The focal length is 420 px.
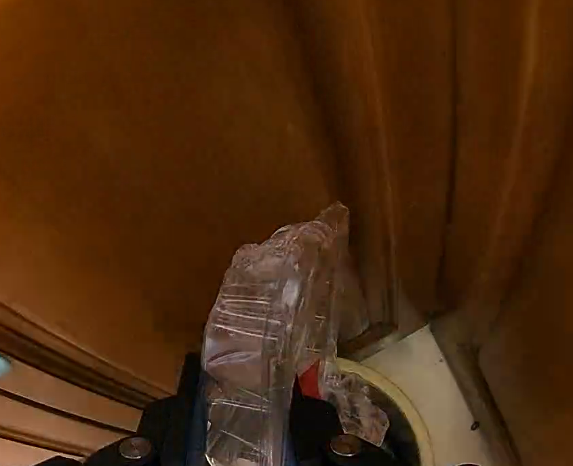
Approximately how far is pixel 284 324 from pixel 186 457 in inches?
1.64

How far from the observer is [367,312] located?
0.377 meters

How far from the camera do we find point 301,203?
235mm

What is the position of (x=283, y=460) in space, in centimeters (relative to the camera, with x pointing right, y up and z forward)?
(0.1, -5.3, 8.8)

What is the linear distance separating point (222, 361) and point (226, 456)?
0.025 m

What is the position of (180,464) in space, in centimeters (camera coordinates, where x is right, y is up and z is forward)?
(-2.0, -4.6, 7.3)

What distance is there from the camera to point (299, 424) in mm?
89

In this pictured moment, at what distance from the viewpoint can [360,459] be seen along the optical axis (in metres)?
0.075

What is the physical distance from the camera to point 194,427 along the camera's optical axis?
3.35 inches

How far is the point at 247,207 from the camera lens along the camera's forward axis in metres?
0.225

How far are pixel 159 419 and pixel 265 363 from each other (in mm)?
29

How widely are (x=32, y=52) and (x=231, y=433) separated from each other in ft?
0.473

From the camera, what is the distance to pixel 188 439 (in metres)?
0.080

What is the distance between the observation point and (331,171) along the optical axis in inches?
8.84

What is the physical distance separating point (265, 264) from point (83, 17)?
0.354 ft

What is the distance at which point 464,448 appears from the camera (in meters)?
0.442

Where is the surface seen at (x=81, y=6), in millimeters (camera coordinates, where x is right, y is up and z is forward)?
(-68, 82, 119)

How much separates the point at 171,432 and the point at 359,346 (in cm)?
39.0
